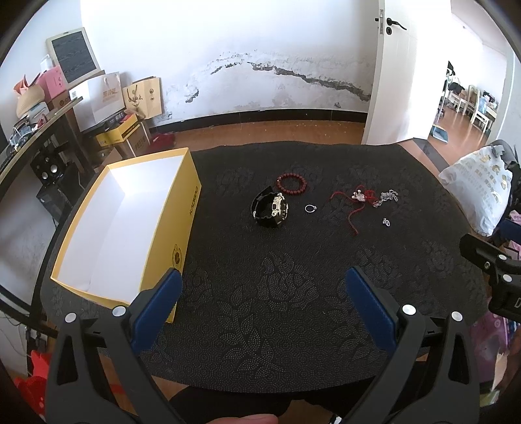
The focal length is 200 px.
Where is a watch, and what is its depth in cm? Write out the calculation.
Location: (268, 206)
Edges: (256, 221), (283, 195)
Size in pixels = sqrt((283 - 256)**2 + (221 - 195)**2) = 37 px
Physical size ~ 6.6 cm
Depth = focal length * physical size / size in pixels = 200 * 6.6 / 37 = 35.7 cm
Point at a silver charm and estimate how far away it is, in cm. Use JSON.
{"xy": [391, 195], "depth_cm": 39.6}
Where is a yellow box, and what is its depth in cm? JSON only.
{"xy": [114, 136], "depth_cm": 103.8}
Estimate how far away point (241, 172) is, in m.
0.474
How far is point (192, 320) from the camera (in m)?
0.264
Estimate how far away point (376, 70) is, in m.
0.811
